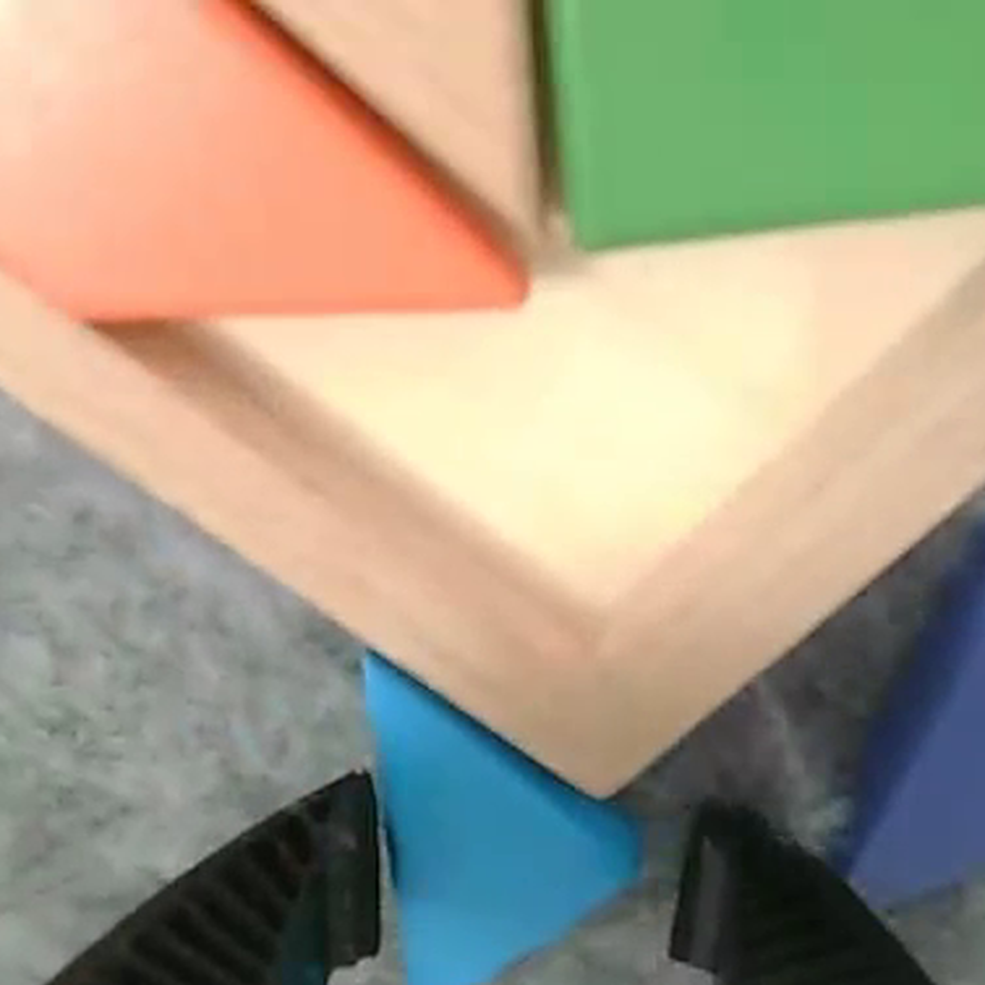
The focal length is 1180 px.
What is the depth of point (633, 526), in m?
0.11
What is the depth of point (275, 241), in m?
0.09
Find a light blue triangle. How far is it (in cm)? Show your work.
Pixel: (489, 845)
Endpoints: (389, 836), (611, 804)
Apparent size = sqrt((611 - 389)**2 + (836 - 804)**2) = 224 px
True size ~ 2.4 cm
Distance = focal length * true size / apparent size = 1180 * 2.4 / 224 = 12.6 cm
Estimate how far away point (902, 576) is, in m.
0.11
